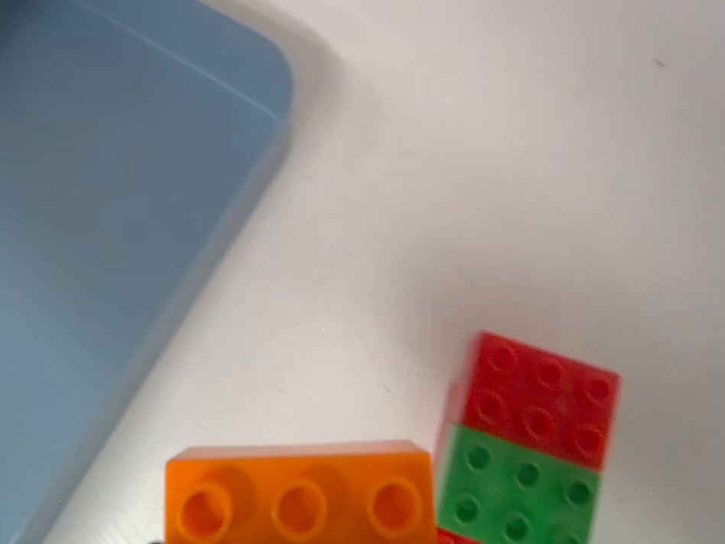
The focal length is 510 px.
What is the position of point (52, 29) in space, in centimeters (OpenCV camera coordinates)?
(-16.5, -12.0, 25.4)

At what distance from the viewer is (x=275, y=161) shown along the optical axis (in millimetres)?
236

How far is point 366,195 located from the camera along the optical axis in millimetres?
238

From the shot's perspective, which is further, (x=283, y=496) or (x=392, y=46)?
(x=392, y=46)

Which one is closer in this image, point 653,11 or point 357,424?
point 357,424

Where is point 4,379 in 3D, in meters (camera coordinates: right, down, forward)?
(-0.161, 0.045, 0.210)

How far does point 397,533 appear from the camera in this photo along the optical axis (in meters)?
0.09

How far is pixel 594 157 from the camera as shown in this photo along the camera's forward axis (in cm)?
24.6

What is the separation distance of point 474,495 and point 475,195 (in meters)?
0.12

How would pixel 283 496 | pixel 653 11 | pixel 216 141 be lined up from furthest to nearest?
pixel 653 11 > pixel 216 141 > pixel 283 496

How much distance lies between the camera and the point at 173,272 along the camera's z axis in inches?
8.84

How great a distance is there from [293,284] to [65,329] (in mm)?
106

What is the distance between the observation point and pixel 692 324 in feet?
0.75

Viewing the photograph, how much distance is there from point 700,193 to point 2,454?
32.1cm

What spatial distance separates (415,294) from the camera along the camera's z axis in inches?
8.95

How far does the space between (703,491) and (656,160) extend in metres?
0.13

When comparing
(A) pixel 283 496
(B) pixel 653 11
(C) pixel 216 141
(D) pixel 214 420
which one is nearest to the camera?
(A) pixel 283 496

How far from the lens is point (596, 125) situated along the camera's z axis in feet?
0.82

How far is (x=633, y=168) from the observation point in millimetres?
245

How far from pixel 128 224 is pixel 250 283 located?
0.07 metres

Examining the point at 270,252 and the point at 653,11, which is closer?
the point at 270,252

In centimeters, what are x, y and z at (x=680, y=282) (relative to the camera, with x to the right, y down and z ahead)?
(13.0, 0.4, 23.3)

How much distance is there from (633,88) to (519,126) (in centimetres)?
5.5
